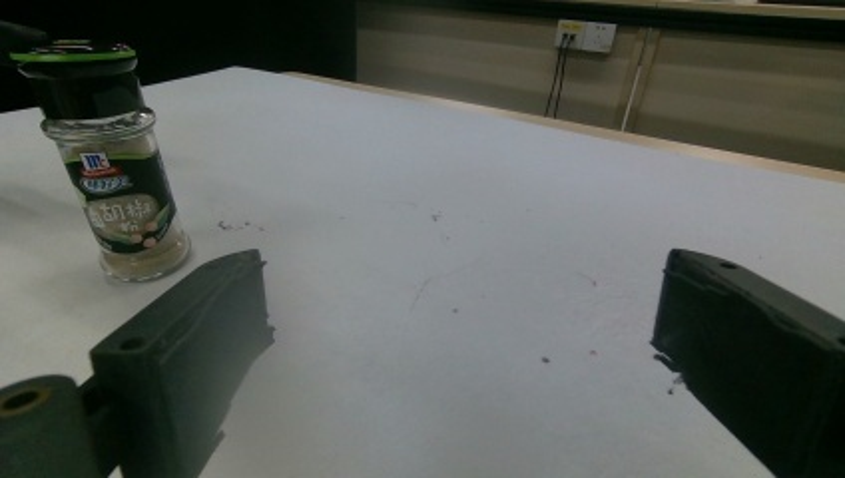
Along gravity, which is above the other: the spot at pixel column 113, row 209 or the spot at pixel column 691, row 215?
the spot at pixel column 113, row 209
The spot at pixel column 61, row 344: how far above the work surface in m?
0.000 metres
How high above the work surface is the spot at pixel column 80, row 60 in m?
0.103 metres
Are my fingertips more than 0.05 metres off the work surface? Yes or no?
yes
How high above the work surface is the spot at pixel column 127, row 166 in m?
0.058 metres
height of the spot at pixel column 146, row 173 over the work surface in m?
0.053 metres
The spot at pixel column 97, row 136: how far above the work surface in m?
0.073 metres
